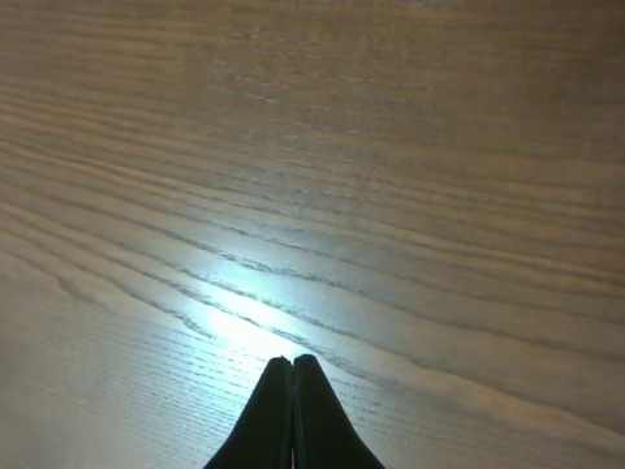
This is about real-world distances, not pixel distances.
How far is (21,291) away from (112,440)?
0.121 m

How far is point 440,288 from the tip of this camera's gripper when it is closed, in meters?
0.132

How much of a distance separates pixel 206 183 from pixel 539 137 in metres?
0.158

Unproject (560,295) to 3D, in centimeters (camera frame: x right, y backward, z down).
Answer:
(11.1, -19.6, 2.7)

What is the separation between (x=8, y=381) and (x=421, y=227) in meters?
0.313

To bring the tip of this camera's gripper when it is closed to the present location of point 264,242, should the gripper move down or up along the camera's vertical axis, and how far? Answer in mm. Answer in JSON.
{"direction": "up", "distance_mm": 30}

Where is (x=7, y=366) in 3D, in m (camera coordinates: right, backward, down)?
(-0.224, -0.294, 0.097)

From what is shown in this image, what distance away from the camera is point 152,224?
9.33 inches

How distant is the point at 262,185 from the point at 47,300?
0.571ft

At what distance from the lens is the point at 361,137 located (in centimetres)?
20.0

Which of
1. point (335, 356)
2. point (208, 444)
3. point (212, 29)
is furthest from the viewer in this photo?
point (208, 444)

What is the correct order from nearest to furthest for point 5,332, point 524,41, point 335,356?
point 524,41
point 335,356
point 5,332

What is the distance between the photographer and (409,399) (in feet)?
0.741

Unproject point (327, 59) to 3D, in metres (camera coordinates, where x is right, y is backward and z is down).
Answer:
(0.007, -0.195, -0.081)

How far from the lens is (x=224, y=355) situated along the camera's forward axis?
247 mm

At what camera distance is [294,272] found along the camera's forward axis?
22.4cm

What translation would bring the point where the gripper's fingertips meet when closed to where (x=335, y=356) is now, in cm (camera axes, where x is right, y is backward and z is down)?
(1.8, -13.5, 3.1)

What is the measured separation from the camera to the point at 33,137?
24.2 centimetres

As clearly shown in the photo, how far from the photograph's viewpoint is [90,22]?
0.217m

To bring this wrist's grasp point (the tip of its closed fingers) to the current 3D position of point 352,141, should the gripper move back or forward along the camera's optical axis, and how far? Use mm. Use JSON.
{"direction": "forward", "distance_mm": 106}

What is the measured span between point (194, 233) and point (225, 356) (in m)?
0.075

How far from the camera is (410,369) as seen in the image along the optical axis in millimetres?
222

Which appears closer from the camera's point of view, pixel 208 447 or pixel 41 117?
pixel 41 117

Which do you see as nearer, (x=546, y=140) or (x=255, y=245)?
(x=546, y=140)

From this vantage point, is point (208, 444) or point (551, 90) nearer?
point (551, 90)

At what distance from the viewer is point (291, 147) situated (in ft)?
0.685

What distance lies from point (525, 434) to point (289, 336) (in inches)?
5.01
